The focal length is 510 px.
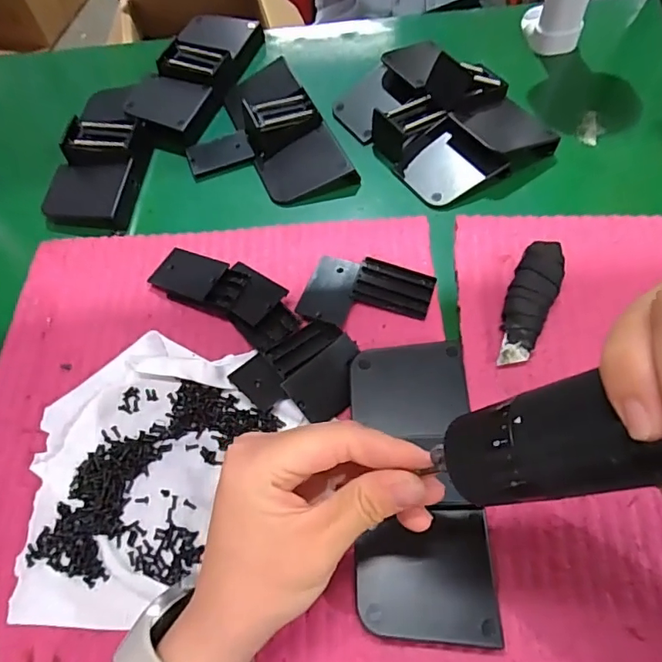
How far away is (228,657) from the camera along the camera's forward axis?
0.698ft

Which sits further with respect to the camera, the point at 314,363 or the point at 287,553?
the point at 314,363

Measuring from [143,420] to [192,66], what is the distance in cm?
33.5

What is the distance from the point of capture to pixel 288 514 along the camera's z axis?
8.21 inches

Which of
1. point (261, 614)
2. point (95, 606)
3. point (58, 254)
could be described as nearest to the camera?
point (261, 614)

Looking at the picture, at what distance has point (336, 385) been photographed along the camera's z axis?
1.069 ft

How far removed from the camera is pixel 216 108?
482 millimetres

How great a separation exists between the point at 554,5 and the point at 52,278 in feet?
1.601

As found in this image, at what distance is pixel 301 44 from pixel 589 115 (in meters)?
0.287

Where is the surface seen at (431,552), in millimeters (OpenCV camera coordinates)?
(54, 119, 275)

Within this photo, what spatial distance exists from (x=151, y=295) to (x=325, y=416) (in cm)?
16.5

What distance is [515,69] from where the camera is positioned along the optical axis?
48.6 centimetres

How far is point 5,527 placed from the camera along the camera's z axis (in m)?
0.308

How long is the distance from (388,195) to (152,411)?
0.247 meters

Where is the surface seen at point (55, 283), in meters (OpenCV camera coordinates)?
(-0.211, -0.036, 0.394)

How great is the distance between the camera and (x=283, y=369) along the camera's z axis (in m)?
0.332

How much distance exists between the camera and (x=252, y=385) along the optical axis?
0.329 meters

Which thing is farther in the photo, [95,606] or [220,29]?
[220,29]

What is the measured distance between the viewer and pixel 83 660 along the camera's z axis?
0.900 feet

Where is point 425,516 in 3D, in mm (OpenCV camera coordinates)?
(42, 83, 229)

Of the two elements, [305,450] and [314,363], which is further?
[314,363]

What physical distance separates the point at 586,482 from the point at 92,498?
275mm

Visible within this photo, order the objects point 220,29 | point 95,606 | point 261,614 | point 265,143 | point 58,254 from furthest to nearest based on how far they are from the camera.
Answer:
1. point 220,29
2. point 265,143
3. point 58,254
4. point 95,606
5. point 261,614
